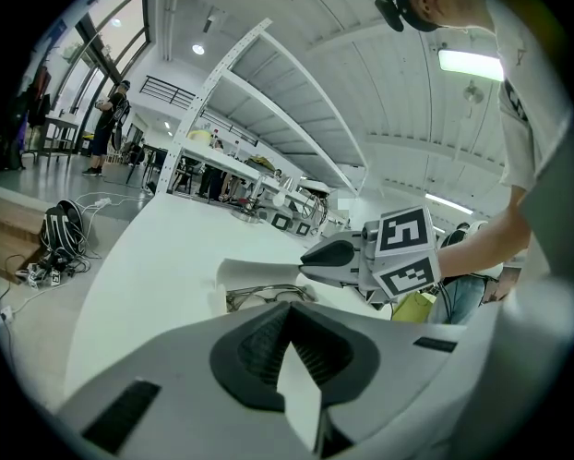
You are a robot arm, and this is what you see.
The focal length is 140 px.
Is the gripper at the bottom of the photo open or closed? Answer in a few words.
Its tips look closed together.

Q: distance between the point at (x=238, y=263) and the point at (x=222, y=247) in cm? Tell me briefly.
About 15.6 cm.

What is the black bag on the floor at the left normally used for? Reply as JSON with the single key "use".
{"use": "carrying belongings"}

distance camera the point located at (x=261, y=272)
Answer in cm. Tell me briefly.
Approximately 21.0 cm.

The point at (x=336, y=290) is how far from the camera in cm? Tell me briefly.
33.4 cm or so.

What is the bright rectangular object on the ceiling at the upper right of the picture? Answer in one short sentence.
It is a ceiling light that is switched on.

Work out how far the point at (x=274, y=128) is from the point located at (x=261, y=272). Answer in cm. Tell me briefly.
Roughly 114.8 cm.

